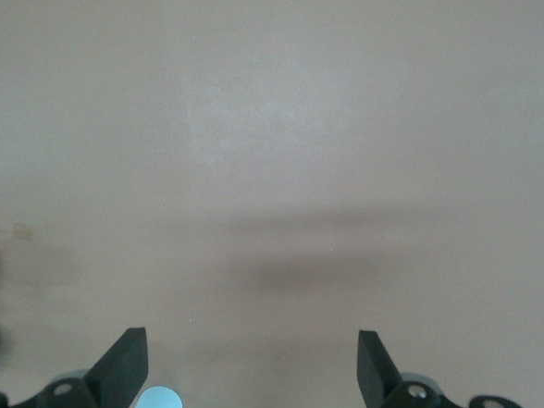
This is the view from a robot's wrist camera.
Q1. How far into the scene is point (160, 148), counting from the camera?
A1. 54.8 cm

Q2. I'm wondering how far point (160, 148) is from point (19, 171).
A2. 22.7 cm

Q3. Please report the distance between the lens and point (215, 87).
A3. 53.3 cm

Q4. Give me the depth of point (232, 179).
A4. 55.0 cm

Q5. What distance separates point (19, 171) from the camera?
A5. 56.2 cm

